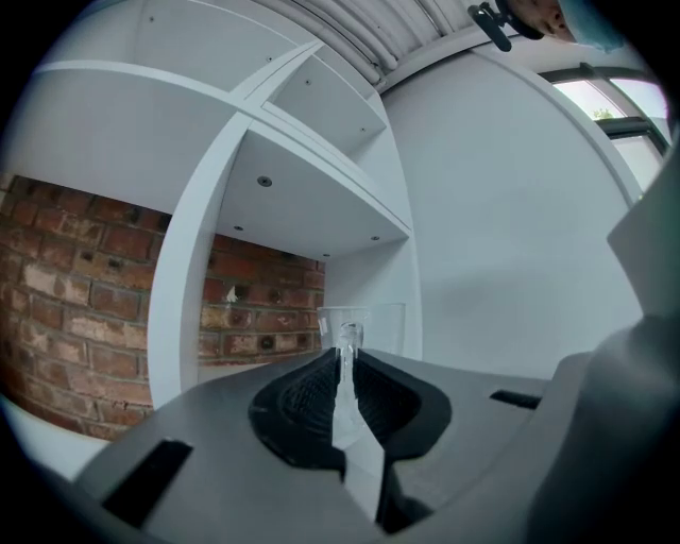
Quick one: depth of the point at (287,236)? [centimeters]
26.8 cm.
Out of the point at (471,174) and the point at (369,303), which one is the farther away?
The point at (471,174).
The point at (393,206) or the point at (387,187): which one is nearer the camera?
The point at (393,206).
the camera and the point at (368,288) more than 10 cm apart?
Yes.
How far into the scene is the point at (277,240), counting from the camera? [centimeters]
28.4 cm.
